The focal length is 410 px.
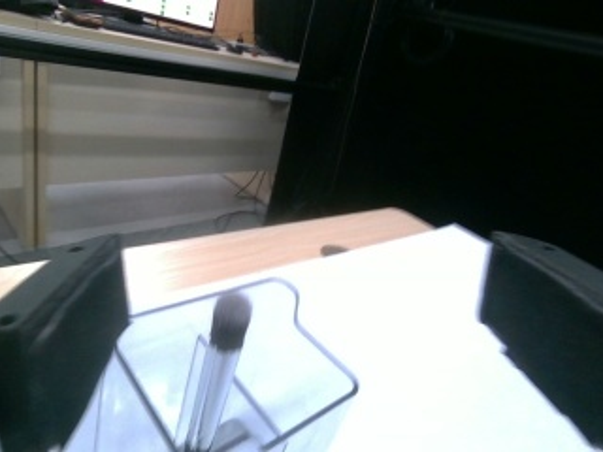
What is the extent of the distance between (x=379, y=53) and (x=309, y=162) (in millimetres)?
443

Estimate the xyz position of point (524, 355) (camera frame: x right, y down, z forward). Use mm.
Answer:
(44, 26, 86)

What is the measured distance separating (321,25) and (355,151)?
0.48 meters

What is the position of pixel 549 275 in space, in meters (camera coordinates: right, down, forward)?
(0.046, 0.009, 0.080)

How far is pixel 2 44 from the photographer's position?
28.40 inches

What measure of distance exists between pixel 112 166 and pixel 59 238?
345 millimetres

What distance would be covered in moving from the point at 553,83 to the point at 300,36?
45.68 inches

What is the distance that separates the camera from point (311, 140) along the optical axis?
4.918 ft

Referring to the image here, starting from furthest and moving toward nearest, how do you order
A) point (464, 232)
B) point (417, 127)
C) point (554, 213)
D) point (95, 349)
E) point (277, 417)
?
point (417, 127) > point (554, 213) > point (464, 232) > point (277, 417) > point (95, 349)

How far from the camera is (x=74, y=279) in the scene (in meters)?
0.07

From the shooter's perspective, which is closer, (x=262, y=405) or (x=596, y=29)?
(x=262, y=405)

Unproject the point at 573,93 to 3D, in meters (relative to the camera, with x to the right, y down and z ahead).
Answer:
(0.696, -0.342, 1.113)

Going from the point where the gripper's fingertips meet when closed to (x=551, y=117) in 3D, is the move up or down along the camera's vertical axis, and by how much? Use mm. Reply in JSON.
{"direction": "up", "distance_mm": 299}

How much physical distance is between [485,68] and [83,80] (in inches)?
48.04

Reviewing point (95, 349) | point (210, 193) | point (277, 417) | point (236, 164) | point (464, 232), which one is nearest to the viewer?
point (95, 349)

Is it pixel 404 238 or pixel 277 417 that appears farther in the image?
pixel 404 238

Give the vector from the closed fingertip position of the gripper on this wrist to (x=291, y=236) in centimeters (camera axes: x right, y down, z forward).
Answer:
(-1.3, 0.6, 40.5)

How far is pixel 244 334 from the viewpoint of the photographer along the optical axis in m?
0.09

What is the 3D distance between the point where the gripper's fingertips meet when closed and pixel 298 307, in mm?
250

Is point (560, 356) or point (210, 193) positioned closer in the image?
point (560, 356)

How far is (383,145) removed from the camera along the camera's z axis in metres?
1.56

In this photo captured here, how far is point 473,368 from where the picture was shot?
0.35 m

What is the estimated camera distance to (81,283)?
0.224 feet

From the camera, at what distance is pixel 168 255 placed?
1.331ft

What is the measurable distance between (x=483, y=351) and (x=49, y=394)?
1.278ft

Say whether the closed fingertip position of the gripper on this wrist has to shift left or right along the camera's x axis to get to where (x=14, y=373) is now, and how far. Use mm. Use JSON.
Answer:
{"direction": "left", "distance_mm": 39}

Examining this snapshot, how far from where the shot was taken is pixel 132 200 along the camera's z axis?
6.015 feet
